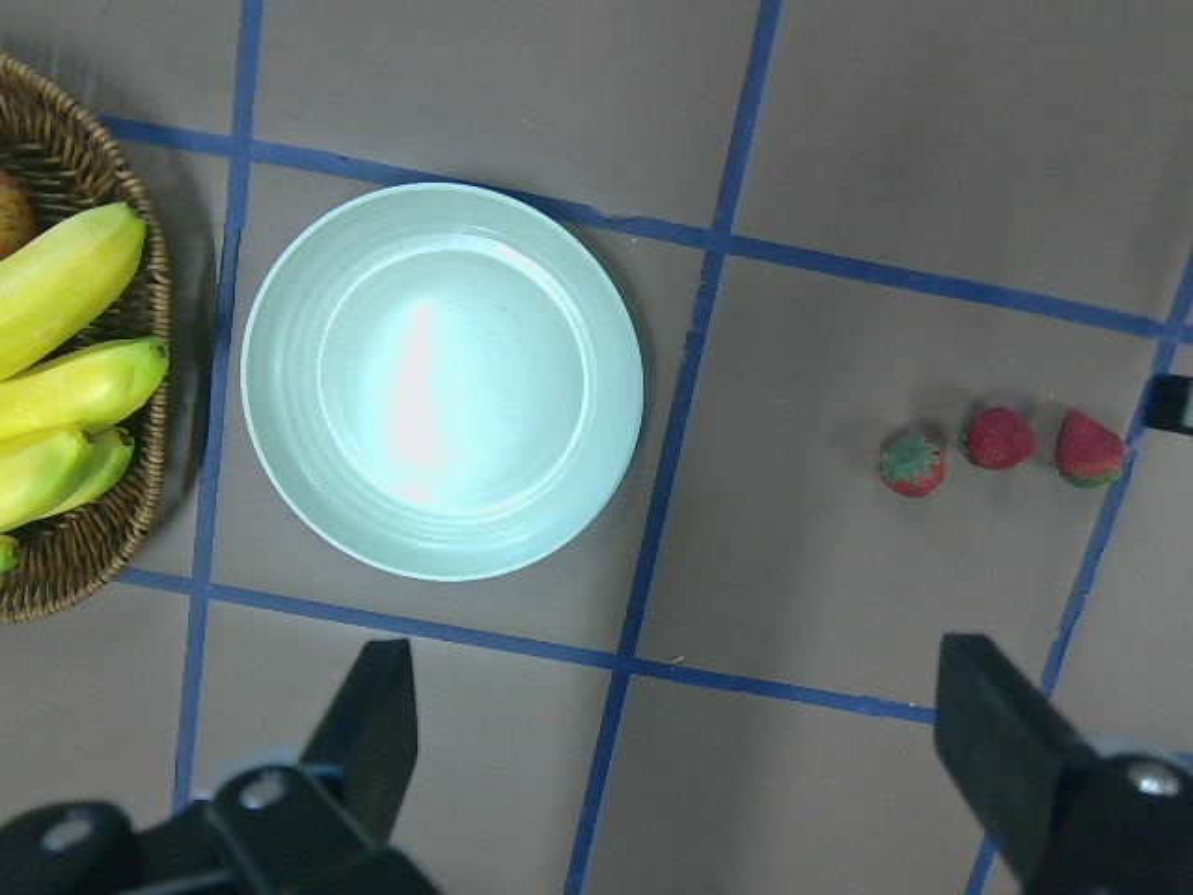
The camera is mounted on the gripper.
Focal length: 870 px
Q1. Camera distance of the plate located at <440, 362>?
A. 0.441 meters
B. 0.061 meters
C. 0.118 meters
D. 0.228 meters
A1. A.

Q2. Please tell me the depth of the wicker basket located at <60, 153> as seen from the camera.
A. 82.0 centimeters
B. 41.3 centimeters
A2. B.

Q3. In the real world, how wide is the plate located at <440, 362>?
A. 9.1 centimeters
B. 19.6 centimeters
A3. B.

